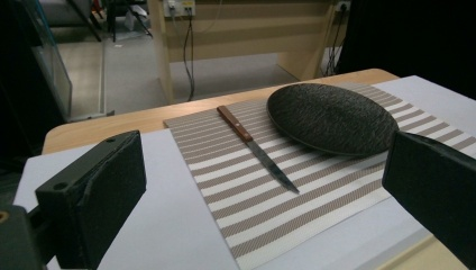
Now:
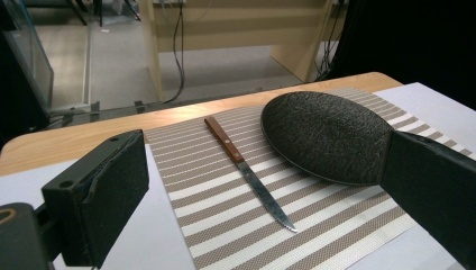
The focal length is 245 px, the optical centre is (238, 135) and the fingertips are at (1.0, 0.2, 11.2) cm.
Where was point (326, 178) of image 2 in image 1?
[325, 150]
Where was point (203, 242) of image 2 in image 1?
[220, 200]
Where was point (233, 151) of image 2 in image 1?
[243, 132]
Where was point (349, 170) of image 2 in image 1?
[347, 145]
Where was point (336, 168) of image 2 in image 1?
[335, 144]
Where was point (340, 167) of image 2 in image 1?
[339, 143]
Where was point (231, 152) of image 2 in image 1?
[242, 133]
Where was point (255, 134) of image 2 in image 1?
[262, 119]
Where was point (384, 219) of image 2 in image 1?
[378, 184]
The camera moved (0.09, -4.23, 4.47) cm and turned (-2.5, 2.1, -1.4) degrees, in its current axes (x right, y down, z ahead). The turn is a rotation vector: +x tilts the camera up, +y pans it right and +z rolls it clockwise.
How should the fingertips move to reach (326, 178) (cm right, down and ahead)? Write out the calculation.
Same point in image 1: (325, 150)
Lens distortion: small
Corrected for the turn = (325, 150) rotated by (2.5, -2.1, 1.4) degrees = (315, 141)
Shift in y = 141 - 178 = -37 px
Pixels from centre = 141 - 135 = 6 px
Depth = (focal length * move down - pixels from centre * move ahead) / shift = (245 * (-4.23) - 6 * 4.47) / (-37) = (-1036.35 - 26.82) / (-37) = -1063.17 / (-37) = 28.7 cm
Right of the camera = (x - centre x) * depth / focal length = (326 - 238) * 28.7 / 245 = 10.3 cm
Down from the camera = (y - centre y) * depth / focal length = (178 - 135) * 28.7 / 245 = 5.0 cm
Offset = (right, down, depth) - fingertips = (10.3, 5.0, 28.7) - (1.0, 0.2, 11.2) = (9.3, 4.8, 17.5) cm
Would the fingertips close on that exact spot? no
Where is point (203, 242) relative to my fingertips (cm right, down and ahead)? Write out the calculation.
Same point in image 1: (220, 200)
Lens distortion: small
Corrected for the turn = (220, 200) rotated by (2.5, -2.1, 1.4) degrees = (210, 188)
Shift in y = 188 - 242 = -54 px
Pixels from centre = 188 - 135 = 53 px
Depth = (focal length * move down - pixels from centre * move ahead) / shift = (245 * (-4.23) - 53 * 4.47) / (-54) = (-1036.35 - 236.91) / (-54) = -1273.26 / (-54) = 23.6 cm
Right of the camera = (x - centre x) * depth / focal length = (203 - 238) * 23.6 / 245 = -3.4 cm
Down from the camera = (y - centre y) * depth / focal length = (242 - 135) * 23.6 / 245 = 10.3 cm
Offset = (right, down, depth) - fingertips = (-3.4, 10.3, 23.6) - (1.0, 0.2, 11.2) = (-4.4, 10.1, 12.4) cm
Would the fingertips close on that exact spot? no
